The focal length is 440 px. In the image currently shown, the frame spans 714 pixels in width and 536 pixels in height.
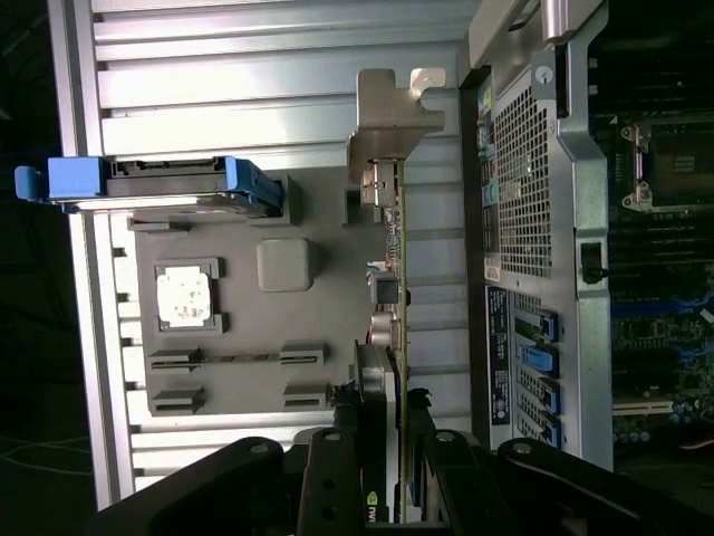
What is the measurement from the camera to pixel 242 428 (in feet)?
1.292

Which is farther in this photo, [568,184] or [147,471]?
[147,471]

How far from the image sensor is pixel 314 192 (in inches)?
14.72

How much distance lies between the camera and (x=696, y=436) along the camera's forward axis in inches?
14.03

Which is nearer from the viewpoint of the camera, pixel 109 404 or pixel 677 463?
pixel 677 463

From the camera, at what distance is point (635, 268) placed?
0.361 metres

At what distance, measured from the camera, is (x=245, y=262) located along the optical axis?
1.238 feet

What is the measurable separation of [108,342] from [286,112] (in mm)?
256

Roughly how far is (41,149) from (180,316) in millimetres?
1152

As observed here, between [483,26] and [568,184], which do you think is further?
[483,26]

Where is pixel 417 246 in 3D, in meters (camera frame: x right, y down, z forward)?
(0.053, -0.024, 0.381)

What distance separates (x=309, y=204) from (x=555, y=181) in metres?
0.205

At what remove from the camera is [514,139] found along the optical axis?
0.282 metres

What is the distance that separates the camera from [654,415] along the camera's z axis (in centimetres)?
36.4

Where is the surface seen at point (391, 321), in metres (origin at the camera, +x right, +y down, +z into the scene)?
(0.013, 0.017, 0.159)

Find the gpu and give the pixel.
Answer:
(393, 256)

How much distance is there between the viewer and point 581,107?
22.2 centimetres

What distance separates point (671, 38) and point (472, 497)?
16.07 inches
